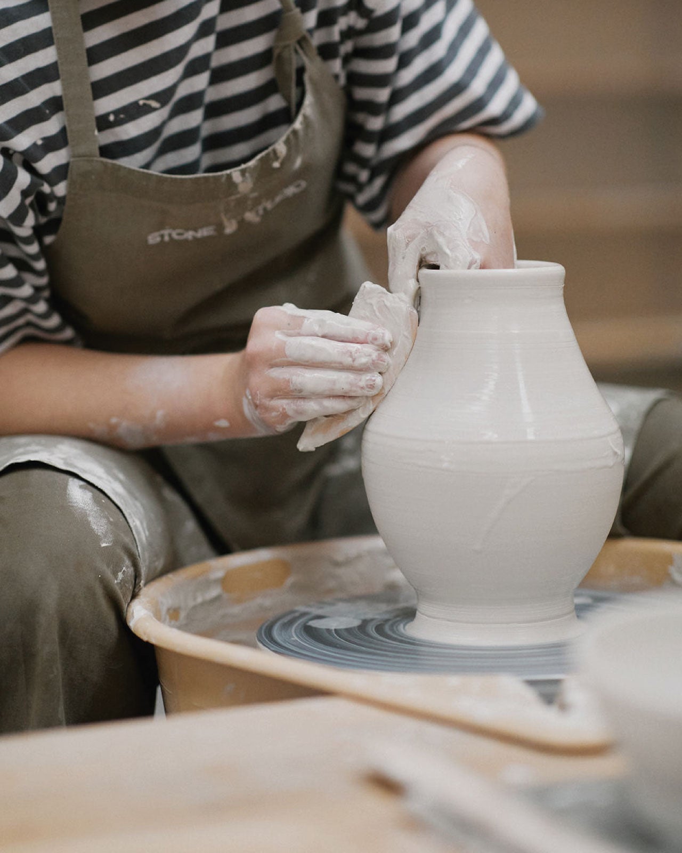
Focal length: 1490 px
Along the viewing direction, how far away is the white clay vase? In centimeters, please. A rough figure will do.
The white clay vase sits about 96 centimeters away.
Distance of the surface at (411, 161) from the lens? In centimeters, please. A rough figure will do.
About 128 centimeters from the camera.
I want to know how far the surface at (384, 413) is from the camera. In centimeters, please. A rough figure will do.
102 centimeters.
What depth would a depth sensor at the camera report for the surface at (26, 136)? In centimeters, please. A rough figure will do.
Estimated at 110 centimeters.
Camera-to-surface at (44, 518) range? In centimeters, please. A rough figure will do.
I'd estimate 102 centimeters.
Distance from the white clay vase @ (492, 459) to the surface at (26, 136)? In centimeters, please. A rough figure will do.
Roughly 43 centimeters.
